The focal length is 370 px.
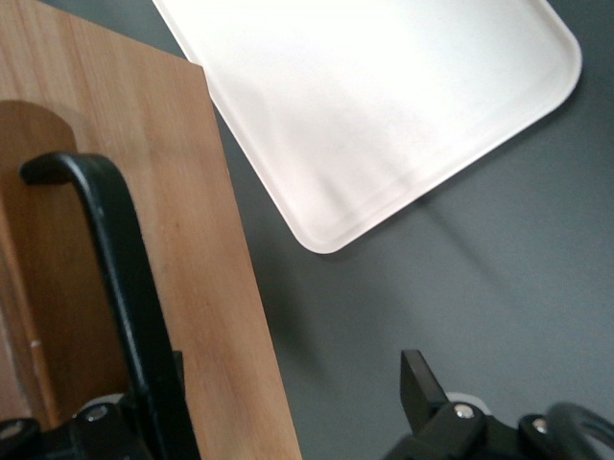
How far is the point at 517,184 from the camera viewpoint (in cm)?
29.4

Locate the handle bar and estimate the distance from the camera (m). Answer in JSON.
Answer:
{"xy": [115, 278], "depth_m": 0.107}

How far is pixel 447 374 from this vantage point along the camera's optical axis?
1.114 feet

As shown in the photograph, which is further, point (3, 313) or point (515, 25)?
point (515, 25)

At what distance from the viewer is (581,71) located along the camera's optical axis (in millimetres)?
266

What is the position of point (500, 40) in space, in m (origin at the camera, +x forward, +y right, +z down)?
(0.284, 0.146, -0.147)

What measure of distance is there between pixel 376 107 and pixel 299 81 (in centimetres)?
8.2

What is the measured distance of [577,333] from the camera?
0.954ft

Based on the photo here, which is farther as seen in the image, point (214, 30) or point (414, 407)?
point (214, 30)

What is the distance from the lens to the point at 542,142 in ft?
0.926

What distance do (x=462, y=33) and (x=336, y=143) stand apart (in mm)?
136

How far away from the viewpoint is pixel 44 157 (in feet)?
0.386

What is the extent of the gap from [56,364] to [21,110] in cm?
8.9

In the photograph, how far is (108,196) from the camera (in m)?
0.112

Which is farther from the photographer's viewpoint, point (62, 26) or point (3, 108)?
point (62, 26)

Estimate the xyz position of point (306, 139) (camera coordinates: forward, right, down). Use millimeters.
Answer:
(364, -5, -90)

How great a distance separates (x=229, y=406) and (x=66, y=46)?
174 mm

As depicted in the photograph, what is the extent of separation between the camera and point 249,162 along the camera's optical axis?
395mm
